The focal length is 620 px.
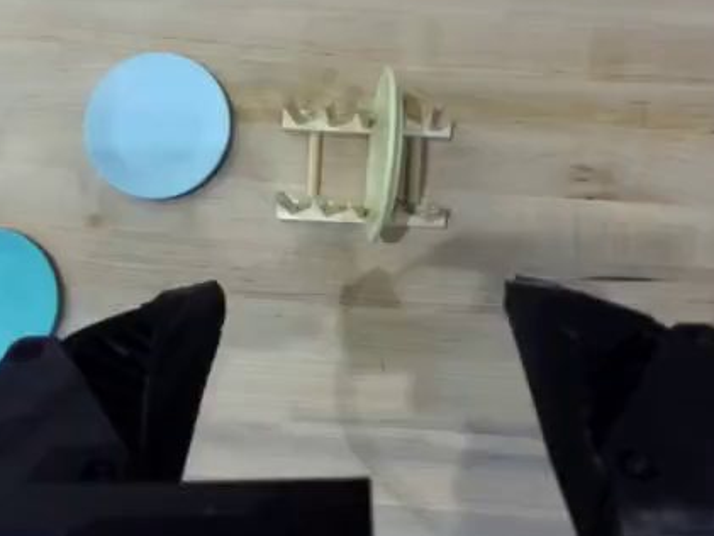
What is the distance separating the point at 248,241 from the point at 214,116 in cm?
10.0

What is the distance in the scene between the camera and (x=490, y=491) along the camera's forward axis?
18.24 inches

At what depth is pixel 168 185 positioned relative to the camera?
47.6cm

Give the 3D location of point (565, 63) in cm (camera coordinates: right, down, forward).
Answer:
(15.9, -15.7, 46.8)

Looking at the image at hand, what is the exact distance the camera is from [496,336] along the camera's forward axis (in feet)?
1.530

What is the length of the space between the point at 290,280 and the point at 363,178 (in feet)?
0.315

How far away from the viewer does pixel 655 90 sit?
1.520ft

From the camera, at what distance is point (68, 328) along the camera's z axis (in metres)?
0.485

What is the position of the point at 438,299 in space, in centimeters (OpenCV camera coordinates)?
(6.2, 2.4, 47.0)

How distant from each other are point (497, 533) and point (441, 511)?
44 mm

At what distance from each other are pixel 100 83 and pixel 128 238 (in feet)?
0.403

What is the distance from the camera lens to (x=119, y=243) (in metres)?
0.485

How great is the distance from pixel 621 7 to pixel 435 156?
18.3 cm

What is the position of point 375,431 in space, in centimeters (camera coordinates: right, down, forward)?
(1.4, 12.3, 46.9)

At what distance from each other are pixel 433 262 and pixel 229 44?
0.234 meters

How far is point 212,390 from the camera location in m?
0.477

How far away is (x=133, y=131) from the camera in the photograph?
481mm

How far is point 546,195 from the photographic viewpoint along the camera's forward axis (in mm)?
466
